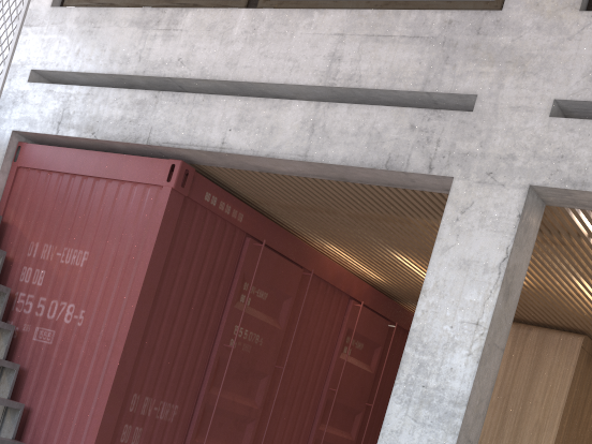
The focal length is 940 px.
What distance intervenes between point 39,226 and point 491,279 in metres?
4.23

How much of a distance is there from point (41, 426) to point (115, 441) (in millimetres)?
637

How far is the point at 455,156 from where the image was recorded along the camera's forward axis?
623 centimetres

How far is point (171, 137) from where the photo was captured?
767 cm

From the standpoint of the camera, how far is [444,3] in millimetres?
6795

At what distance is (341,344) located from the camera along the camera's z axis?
981 centimetres

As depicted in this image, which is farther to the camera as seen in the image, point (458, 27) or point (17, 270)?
point (17, 270)

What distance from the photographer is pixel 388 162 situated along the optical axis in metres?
6.49

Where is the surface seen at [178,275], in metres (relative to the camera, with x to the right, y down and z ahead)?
(-0.95, 0.43, 7.81)

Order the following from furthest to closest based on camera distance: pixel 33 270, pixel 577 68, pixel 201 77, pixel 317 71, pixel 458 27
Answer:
pixel 33 270 → pixel 201 77 → pixel 317 71 → pixel 458 27 → pixel 577 68

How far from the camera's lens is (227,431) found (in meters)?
8.47

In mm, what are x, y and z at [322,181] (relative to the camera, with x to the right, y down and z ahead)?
(200, -289, 7253)

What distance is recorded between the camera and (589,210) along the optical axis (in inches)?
238

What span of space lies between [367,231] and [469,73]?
2.17m

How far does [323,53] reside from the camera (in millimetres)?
7128

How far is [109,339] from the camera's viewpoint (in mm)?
7473

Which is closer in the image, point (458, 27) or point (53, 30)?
point (458, 27)

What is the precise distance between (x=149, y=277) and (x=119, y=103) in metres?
1.50

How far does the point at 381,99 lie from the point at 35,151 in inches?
131

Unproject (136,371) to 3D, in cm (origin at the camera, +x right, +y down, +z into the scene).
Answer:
(-127, 118, 751)

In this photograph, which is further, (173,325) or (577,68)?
(173,325)

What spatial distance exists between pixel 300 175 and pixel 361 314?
3.18 metres

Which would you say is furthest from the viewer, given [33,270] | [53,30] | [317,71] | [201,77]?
[53,30]
